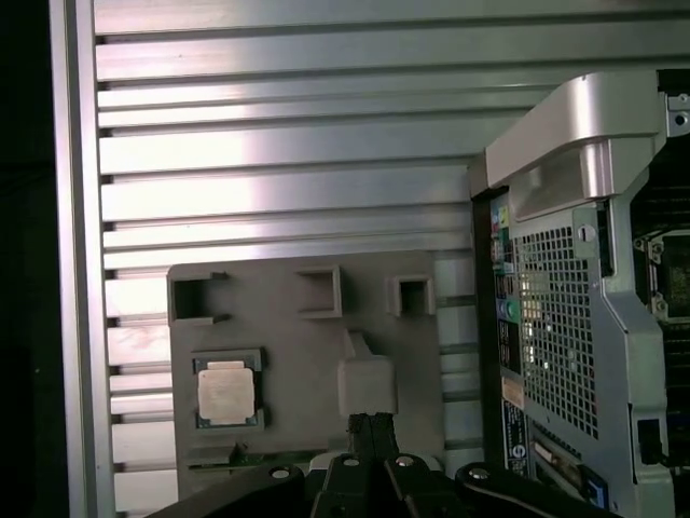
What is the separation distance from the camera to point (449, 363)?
357 millimetres

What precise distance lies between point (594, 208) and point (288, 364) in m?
0.244

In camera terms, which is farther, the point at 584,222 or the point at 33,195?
the point at 33,195

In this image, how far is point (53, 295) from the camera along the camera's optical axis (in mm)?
1182

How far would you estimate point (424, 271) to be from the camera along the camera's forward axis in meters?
0.353

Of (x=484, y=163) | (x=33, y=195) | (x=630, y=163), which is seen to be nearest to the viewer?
(x=630, y=163)

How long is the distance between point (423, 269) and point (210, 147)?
0.204m

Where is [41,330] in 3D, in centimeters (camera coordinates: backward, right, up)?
(-118.0, -84.4, -18.4)

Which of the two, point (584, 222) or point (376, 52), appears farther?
point (376, 52)

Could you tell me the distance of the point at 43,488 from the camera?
3.820 feet

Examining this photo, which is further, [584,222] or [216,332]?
[216,332]

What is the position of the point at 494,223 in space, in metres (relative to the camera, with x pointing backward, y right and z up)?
(-0.336, 0.119, 0.032)

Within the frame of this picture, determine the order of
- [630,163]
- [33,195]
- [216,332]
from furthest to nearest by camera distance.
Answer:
[33,195], [216,332], [630,163]

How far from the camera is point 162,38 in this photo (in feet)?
1.183

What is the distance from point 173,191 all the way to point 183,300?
0.096 metres

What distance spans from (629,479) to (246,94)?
36.2 centimetres

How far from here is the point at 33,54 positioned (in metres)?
1.174

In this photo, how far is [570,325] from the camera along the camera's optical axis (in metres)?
0.236

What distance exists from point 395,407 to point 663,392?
0.120 meters

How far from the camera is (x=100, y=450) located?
0.348 meters

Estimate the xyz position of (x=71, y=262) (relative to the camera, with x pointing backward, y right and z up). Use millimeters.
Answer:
(-352, -226, 2)

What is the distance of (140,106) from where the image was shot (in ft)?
1.174

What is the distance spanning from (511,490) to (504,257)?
9.59 inches
